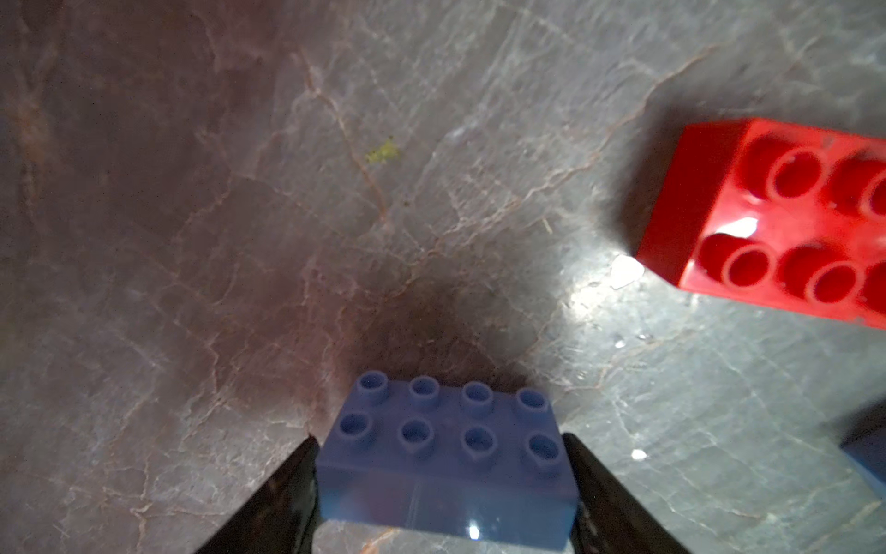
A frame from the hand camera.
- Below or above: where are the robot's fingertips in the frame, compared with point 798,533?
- above
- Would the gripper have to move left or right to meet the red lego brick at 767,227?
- right
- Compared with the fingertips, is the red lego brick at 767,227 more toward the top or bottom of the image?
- top
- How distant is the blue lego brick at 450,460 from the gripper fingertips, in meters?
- about 0.019 meters
